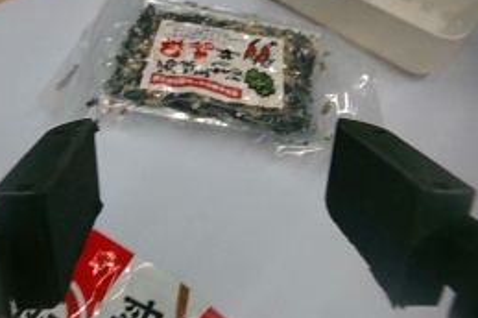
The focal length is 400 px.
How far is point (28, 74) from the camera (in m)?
0.35
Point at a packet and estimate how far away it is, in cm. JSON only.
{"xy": [178, 60], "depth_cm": 35.2}
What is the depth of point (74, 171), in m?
0.09
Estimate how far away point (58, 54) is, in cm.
36.9
